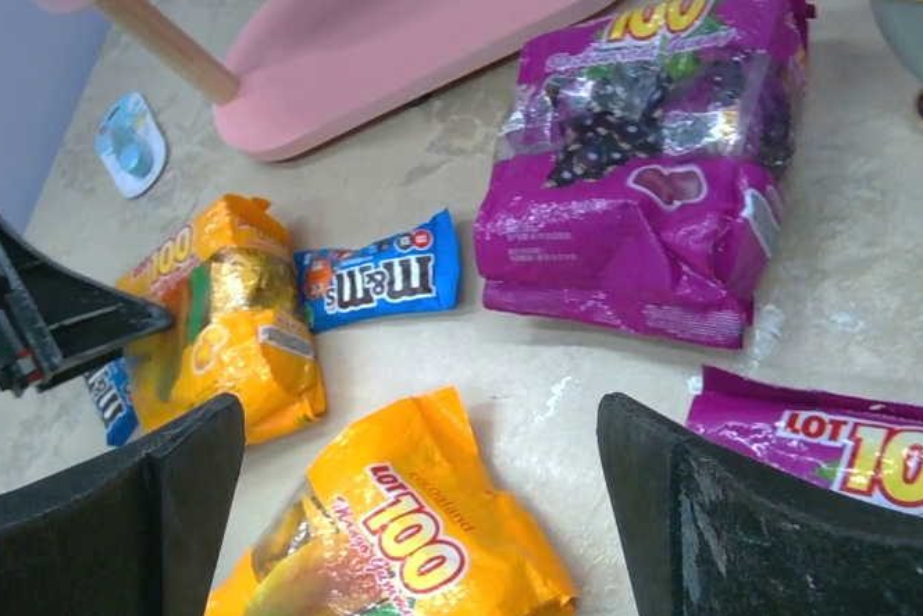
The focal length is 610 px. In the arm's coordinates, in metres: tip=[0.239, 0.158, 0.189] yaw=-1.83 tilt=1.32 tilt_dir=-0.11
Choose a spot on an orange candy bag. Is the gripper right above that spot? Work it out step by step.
Orange candy bag: pixel (401, 570)
Spot straight below the gripper: (611, 495)
Error right in the picture ≈ -0.073 m
Error up in the picture ≈ -0.035 m
Picture right, in the arm's axes = (cos(yaw), sin(yaw)) = (cos(-1.83), sin(-1.83)) = (-0.256, -0.967)
Picture up, in the arm's axes = (-sin(yaw), cos(yaw)) = (0.967, -0.256)
Move = error right × picture right + error up × picture up = -0.073 × (-0.256, -0.967) + (-0.035) × (0.967, -0.256) = (-0.015, 0.080) m
Goal = tip + move = (0.239, 0.158) + (-0.015, 0.080) = (0.224, 0.238) m
Length of the move = √((-0.015)² + 0.080²) = 0.081 m
Lined up (within 0.02 m)? 0.081 ≥ 0.02, so no
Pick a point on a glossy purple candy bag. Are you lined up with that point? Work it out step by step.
Glossy purple candy bag: pixel (626, 230)
Spot straight below the gripper: (611, 495)
Error right in the picture ≈ 0.035 m
Error up in the picture ≈ 0.105 m
Picture right, in the arm's axes = (cos(yaw), sin(yaw)) = (cos(-1.83), sin(-1.83)) = (-0.256, -0.967)
Picture up, in the arm's axes = (-sin(yaw), cos(yaw)) = (0.967, -0.256)
Move = error right × picture right + error up × picture up = 0.035 × (-0.256, -0.967) + 0.105 × (0.967, -0.256) = (0.093, -0.061) m
Goal = tip + move = (0.239, 0.158) + (0.093, -0.061) = (0.332, 0.097) m
Length of the move = √(0.093² + (-0.061)²) = 0.111 m
Lined up (within 0.02 m)? 0.111 ≥ 0.02, so no
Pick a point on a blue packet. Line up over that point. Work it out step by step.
Blue packet: pixel (396, 277)
Spot straight below the gripper: (611, 495)
Error right in the picture ≈ -0.109 m
Error up in the picture ≈ 0.138 m
Picture right, in the arm's axes = (cos(yaw), sin(yaw)) = (cos(-1.83), sin(-1.83)) = (-0.256, -0.967)
Picture up, in the arm's axes = (-sin(yaw), cos(yaw)) = (0.967, -0.256)
Move = error right × picture right + error up × picture up = -0.109 × (-0.256, -0.967) + 0.138 × (0.967, -0.256) = (0.161, 0.070) m
Goal = tip + move = (0.239, 0.158) + (0.161, 0.070) = (0.400, 0.228) m
Length of the move = √(0.161² + 0.070²) = 0.176 m
Lined up before moving (within 0.02 m)? 0.176 ≥ 0.02, so no
